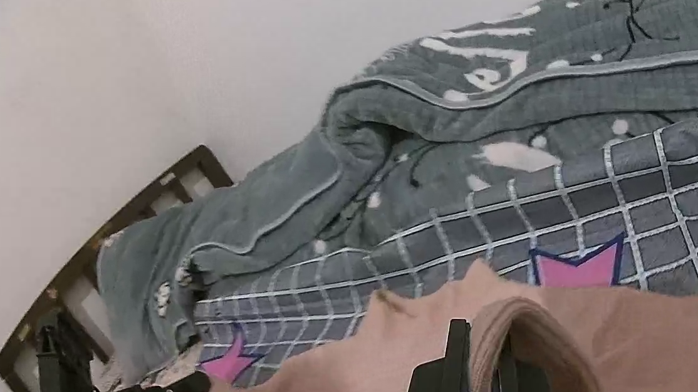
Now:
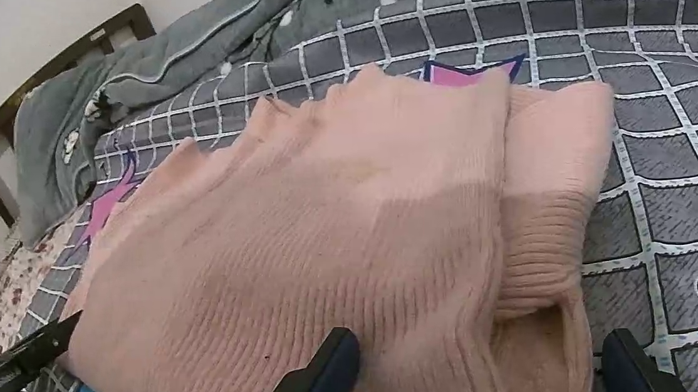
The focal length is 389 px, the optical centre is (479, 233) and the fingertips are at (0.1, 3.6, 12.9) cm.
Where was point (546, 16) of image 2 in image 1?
[636, 186]
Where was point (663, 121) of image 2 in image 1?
out of view
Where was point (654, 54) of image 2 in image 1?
out of view
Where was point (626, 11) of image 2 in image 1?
out of view
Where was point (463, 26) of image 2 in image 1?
[559, 207]
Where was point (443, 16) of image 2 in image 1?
[538, 202]
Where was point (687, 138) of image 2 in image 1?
out of view
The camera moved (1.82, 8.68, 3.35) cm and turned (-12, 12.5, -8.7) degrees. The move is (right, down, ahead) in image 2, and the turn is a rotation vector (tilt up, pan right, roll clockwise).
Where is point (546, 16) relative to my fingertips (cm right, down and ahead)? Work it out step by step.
Match in image 1: (636, 186)
Lens distortion: too large to triangulate
Estimated depth ~ 26.9 cm
Right of the camera ~ 5.2 cm
Down from the camera ~ -17.1 cm
Offset = (right, down, depth) - fingertips = (5.2, -17.1, 26.9) - (0.1, 3.6, 12.9) = (5.1, -20.7, 14.0) cm
Would the fingertips close on that exact spot? no
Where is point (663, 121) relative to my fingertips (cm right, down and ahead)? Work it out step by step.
Match in image 1: out of view, so can't triangulate
Estimated depth ~ 18.5 cm
Right of the camera ~ 9.8 cm
Down from the camera ~ -6.0 cm
Offset = (right, down, depth) - fingertips = (9.8, -6.0, 18.5) - (0.1, 3.6, 12.9) = (9.7, -9.6, 5.6) cm
Would the fingertips close on that exact spot? no
